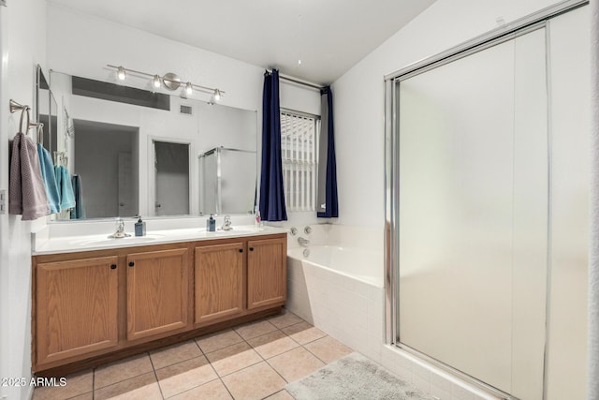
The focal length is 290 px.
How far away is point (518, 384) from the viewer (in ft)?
4.43

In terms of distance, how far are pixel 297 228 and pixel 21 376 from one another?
243 centimetres

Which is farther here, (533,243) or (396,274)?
(396,274)

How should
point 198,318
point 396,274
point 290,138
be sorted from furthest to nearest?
point 290,138, point 198,318, point 396,274

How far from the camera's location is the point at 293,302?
2807 millimetres

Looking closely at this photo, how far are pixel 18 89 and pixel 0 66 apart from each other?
472mm

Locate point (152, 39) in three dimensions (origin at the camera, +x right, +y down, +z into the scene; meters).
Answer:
(-1.29, -1.40, 2.52)

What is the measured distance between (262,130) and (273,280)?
1.57m

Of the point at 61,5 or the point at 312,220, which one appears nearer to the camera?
the point at 61,5

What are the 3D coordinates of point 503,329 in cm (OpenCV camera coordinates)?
(99, 63, 139)

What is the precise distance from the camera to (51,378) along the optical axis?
176 centimetres

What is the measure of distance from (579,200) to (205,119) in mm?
2761

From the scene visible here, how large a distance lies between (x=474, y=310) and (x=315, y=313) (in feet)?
4.40

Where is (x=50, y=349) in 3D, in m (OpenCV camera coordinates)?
(-1.47, 0.88, 1.69)

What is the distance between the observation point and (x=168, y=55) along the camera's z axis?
2.60 meters

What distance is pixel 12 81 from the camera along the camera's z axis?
4.13ft

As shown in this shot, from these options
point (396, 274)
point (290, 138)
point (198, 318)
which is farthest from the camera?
point (290, 138)

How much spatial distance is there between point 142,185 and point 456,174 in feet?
7.82

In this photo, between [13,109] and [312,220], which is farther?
[312,220]

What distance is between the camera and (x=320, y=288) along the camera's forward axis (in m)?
2.46

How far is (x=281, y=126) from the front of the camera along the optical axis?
10.7ft

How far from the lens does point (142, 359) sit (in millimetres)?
2016

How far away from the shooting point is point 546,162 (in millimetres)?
1304
